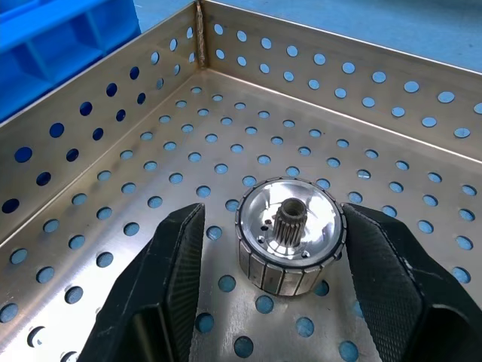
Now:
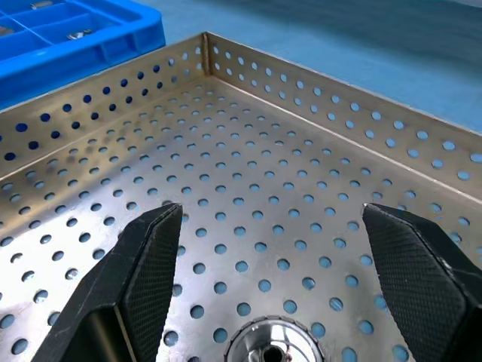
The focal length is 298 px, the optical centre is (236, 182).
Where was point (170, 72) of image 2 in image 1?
[155, 74]
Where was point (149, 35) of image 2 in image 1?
[113, 14]
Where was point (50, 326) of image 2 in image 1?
out of view
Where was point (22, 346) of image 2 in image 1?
out of view
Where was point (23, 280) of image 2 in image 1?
out of view
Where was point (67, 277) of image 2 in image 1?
out of view
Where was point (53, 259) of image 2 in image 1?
out of view
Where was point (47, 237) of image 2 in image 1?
out of view
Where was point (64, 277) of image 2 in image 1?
out of view
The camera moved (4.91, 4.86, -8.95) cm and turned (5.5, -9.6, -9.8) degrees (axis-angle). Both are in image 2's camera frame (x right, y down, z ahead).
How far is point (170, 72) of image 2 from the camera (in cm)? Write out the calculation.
Match in image 1: (155, 74)
Lens distortion: small
Without the rotation = (155, 74) rotated by (-5.5, 9.6, 9.8) degrees = (224, 100)
Parallax in x = 224 − 170 = 54 px
Pixels from centre = 224 − 236 = -12 px
Depth = (focal length × move right − pixels from centre × move ahead) / parallax = (298 × 4.91 − (-12) × (-8.95)) / 54 = (1463.18 − 107.4) / 54 = 1355.78 / 54 = 25.1 cm
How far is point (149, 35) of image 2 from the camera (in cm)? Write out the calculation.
Match in image 1: (113, 14)
Lens distortion: small
Without the rotation = (113, 14) rotated by (-5.5, 9.6, 9.8) degrees = (197, 44)
Parallax in x = 197 − 149 = 48 px
Pixels from centre = 197 − 236 = -39 px
Depth = (focal length × move right − pixels from centre × move ahead) / parallax = (298 × 4.91 − (-39) × (-8.95)) / 48 = (1463.18 − 349.05) / 48 = 1114.13 / 48 = 23.2 cm
